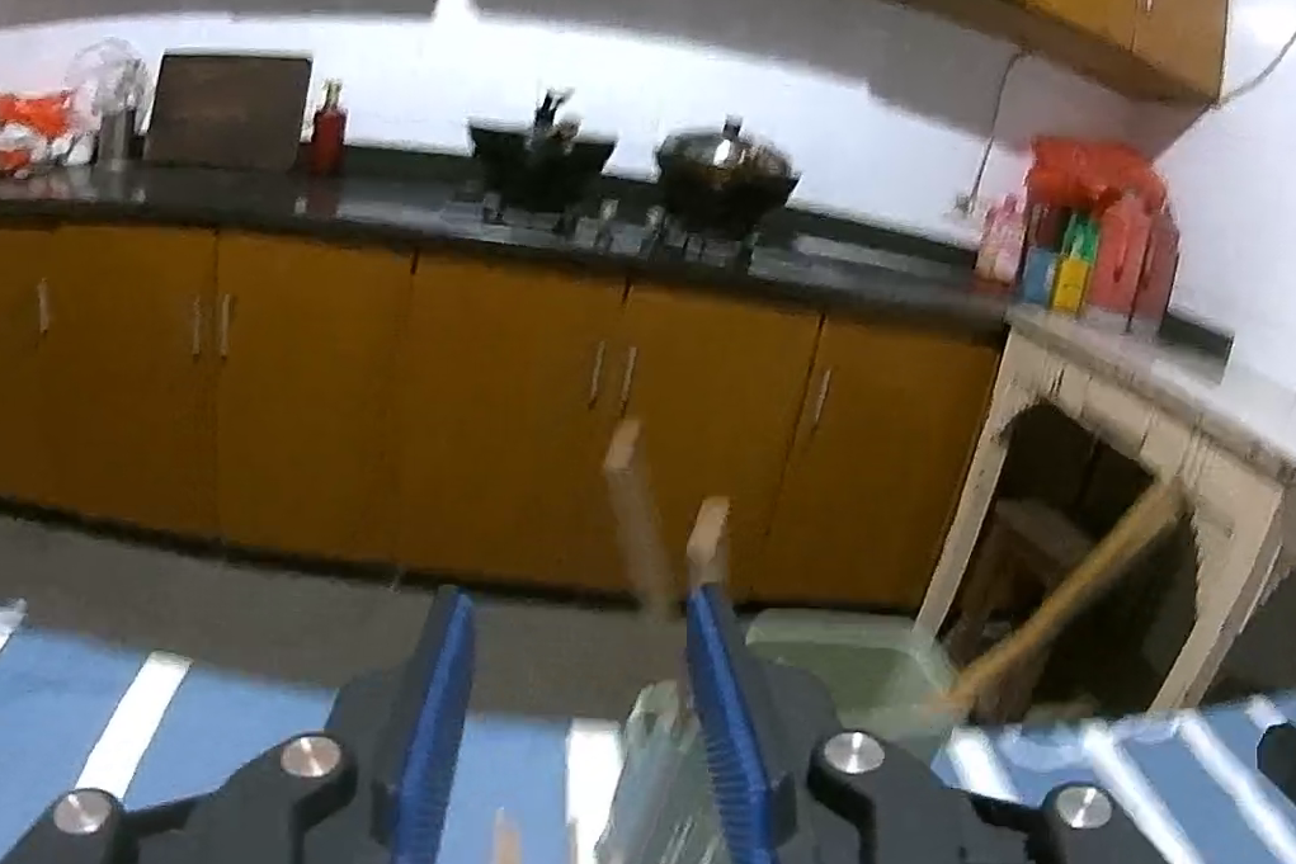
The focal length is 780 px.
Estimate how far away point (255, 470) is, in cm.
149.2
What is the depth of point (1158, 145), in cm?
177.0
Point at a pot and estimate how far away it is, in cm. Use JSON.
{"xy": [722, 178], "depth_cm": 153.9}
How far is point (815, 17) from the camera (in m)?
1.758
